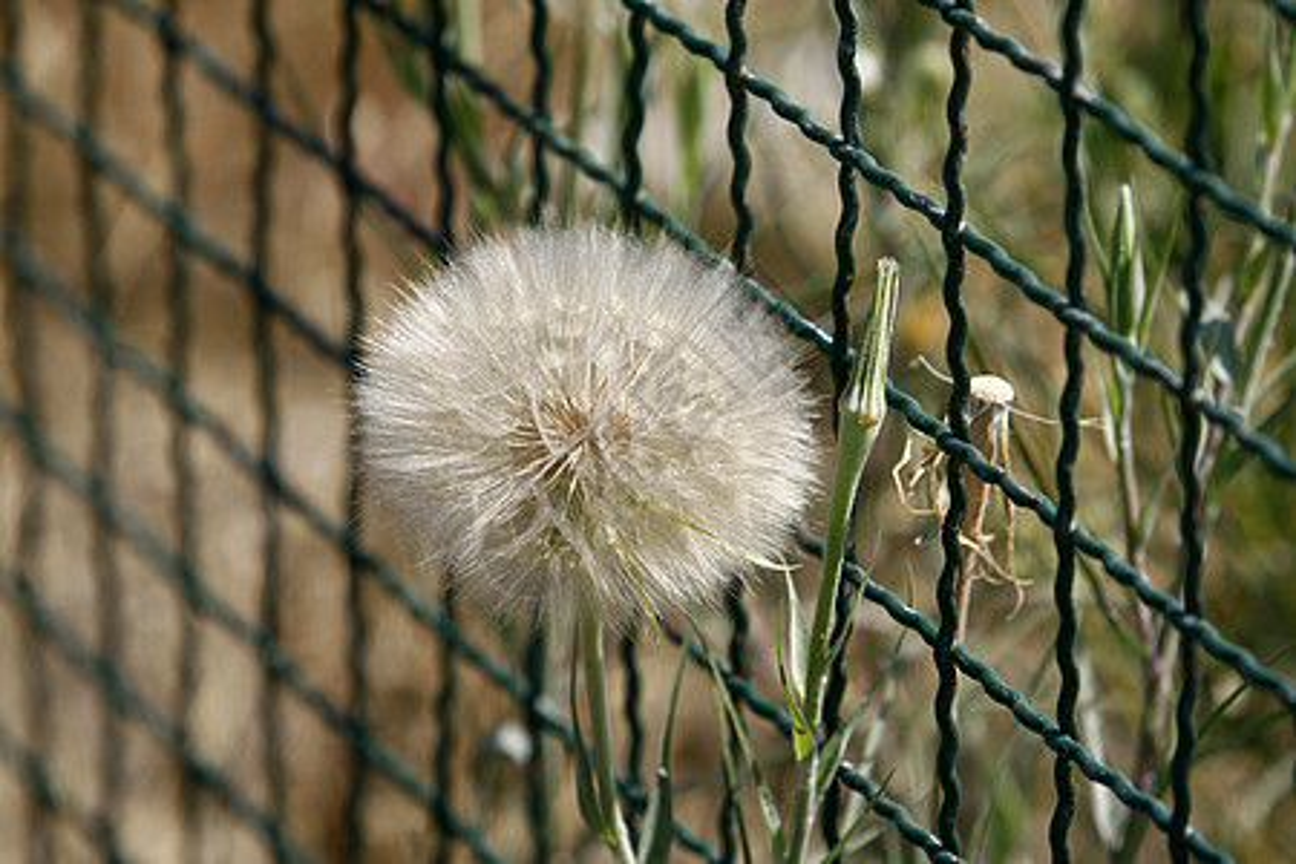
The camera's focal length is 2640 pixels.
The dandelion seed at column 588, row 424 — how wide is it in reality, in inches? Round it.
~2 in
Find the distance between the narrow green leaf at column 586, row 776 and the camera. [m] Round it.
~0.35 m
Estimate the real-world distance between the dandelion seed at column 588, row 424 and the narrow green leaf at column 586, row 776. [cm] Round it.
~5 cm
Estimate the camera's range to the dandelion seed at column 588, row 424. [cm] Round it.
~33 cm
